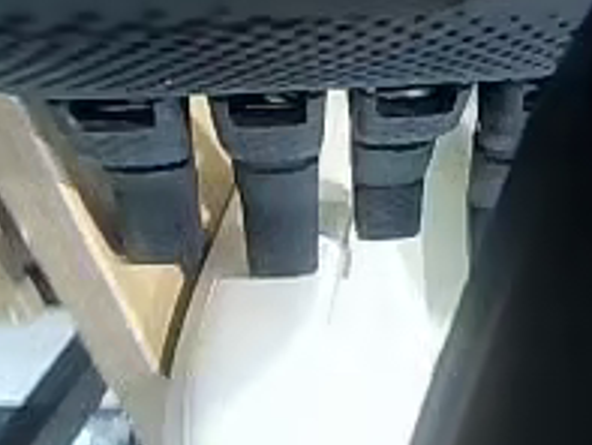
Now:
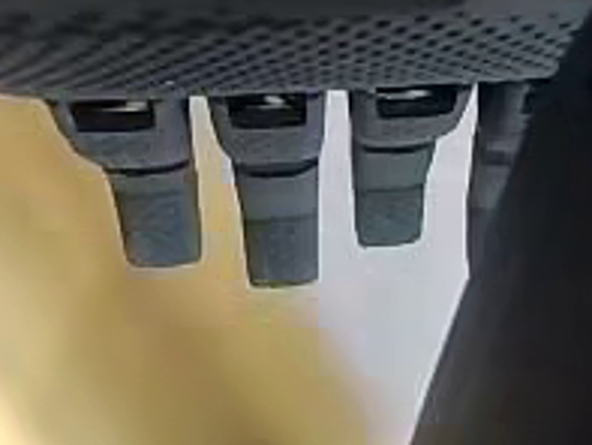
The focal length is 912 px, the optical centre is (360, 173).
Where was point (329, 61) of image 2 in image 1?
on the gripper
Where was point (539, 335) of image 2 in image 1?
on the gripper
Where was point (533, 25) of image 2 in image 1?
on the gripper
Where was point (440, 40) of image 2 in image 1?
on the gripper
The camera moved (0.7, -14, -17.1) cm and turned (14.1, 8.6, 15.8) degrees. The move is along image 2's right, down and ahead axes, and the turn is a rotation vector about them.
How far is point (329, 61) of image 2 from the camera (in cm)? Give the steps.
In image 1: it moves with the camera, so can't triangulate
Depth by eye ≈ 9.4 cm
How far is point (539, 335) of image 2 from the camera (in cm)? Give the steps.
In image 1: it moves with the camera, so can't triangulate
Depth by eye ≈ 7.0 cm
